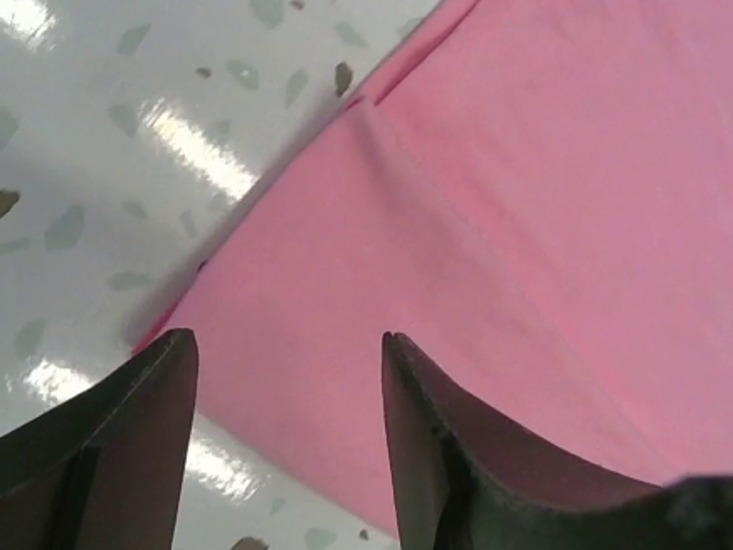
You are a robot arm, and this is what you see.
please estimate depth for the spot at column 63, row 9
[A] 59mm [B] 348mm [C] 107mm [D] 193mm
[D] 193mm
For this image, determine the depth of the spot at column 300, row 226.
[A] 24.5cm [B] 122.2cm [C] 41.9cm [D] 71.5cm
[A] 24.5cm
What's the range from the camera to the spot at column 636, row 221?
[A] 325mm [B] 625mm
[A] 325mm
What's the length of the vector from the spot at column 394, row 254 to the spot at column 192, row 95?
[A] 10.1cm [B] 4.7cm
[A] 10.1cm
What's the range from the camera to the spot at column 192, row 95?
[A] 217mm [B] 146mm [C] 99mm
[A] 217mm
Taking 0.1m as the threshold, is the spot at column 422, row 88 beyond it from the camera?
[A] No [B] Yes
[B] Yes
